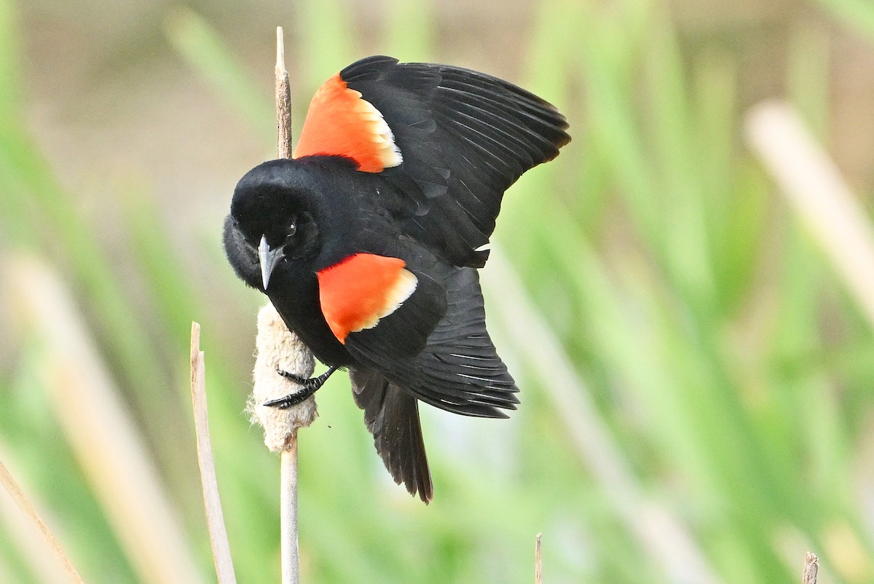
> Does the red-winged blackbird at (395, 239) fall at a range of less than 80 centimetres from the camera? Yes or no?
yes
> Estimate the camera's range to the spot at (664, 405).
73 centimetres
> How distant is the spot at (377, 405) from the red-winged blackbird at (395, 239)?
10 centimetres
